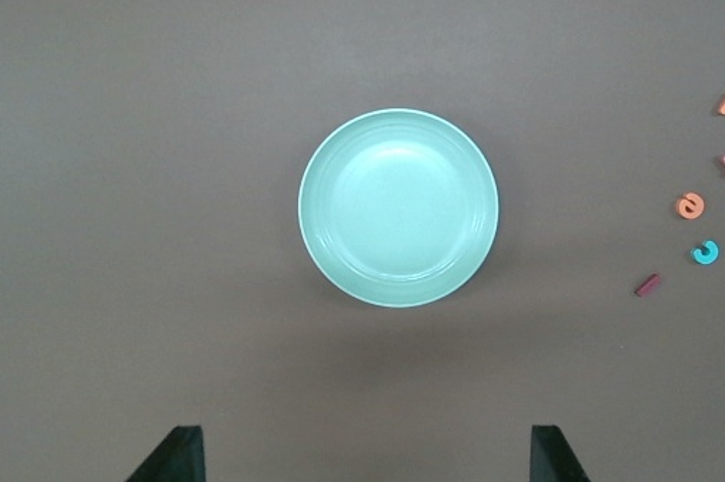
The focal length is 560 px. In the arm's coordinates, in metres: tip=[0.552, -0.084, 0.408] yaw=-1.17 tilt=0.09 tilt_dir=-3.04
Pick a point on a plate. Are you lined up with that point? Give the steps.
Plate: at (397, 197)
Going straight down, the gripper lands at: (404, 219)
Error right in the image ≈ -0.007 m
Error up in the image ≈ 0.024 m
Image right, in the arm's axes = (cos(yaw), sin(yaw)) = (cos(-1.17), sin(-1.17)) = (0.390, -0.921)
Image up, in the arm's axes = (-sin(yaw), cos(yaw)) = (0.921, 0.390)
Move = error right × image right + error up × image up = -0.007 × (0.390, -0.921) + 0.024 × (0.921, 0.390) = (0.019, 0.016) m
New position = tip + move = (0.552, -0.084) + (0.019, 0.016) = (0.571, -0.068) m
Distance to move = √(0.019² + 0.016²) = 0.025 m
Lined up (within 0.02 m)? 0.025 ≥ 0.02, so no
